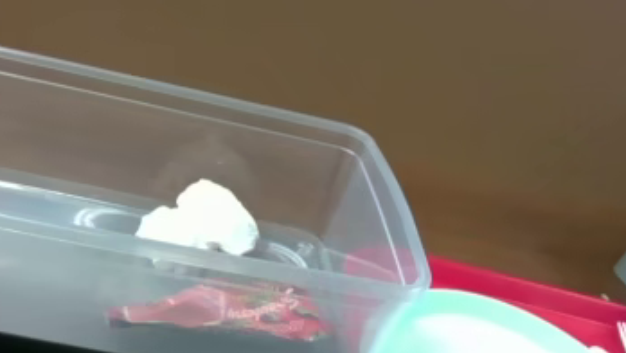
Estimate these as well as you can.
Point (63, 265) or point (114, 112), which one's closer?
point (63, 265)
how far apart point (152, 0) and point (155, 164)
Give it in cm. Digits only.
21.0
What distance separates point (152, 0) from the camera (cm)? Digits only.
54.7
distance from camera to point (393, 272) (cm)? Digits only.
29.9
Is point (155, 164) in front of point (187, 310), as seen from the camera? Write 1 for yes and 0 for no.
0
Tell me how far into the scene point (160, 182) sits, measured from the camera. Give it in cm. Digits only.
41.9
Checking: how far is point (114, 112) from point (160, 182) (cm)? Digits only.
6.1
